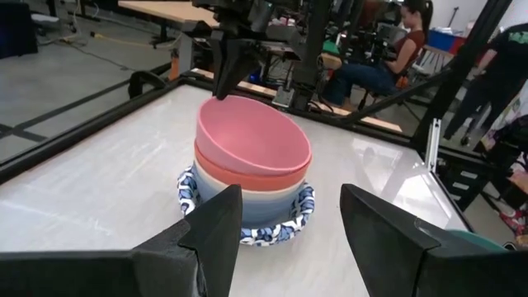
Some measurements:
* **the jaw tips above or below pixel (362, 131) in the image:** Below
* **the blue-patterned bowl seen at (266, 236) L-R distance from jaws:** Left 0.4 inches
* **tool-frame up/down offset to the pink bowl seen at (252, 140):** Down 2.3 inches
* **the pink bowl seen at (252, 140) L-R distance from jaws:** Left 1.2 inches
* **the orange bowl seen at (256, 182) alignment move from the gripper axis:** Left 0.9 inches, down 2.9 inches
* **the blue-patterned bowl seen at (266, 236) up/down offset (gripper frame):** Down 5.5 inches
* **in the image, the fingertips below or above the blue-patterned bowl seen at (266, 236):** Above
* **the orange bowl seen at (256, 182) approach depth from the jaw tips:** 6.2 inches
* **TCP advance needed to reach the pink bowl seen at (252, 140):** 10.1 inches
